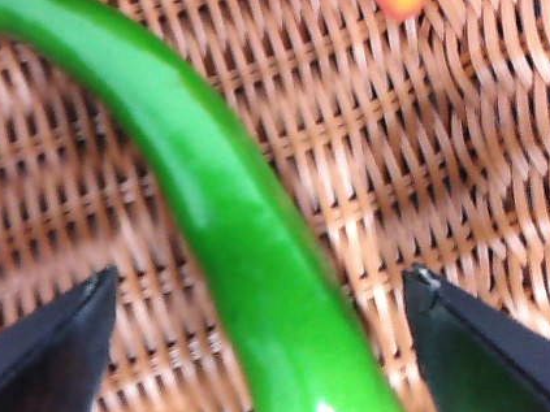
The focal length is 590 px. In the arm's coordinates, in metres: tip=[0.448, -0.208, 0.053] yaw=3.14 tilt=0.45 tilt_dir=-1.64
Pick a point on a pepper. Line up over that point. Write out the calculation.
Pepper: pixel (228, 206)
Spot straight below the gripper: (261, 285)
Offset right in the picture ≈ -0.008 m
Offset up in the picture ≈ 0.017 m
Picture right, in the arm's axes = (cos(yaw), sin(yaw)) = (cos(3.14), sin(3.14)) = (-1.000, 0.002)
Picture up, in the arm's axes = (-sin(yaw), cos(yaw)) = (-0.002, -1.000)
Move = offset right * picture right + offset up * picture up = -0.008 * (-1.000, 0.002) + 0.017 * (-0.002, -1.000) = (0.008, -0.017) m
Target = tip + move = (0.448, -0.208) + (0.008, -0.017) = (0.456, -0.225) m
Distance to move = sqrt(0.008^2 + (-0.017)^2) = 0.019 m
Lined up before moving (within 0.02 m)? 0.019 < 0.02, so yes
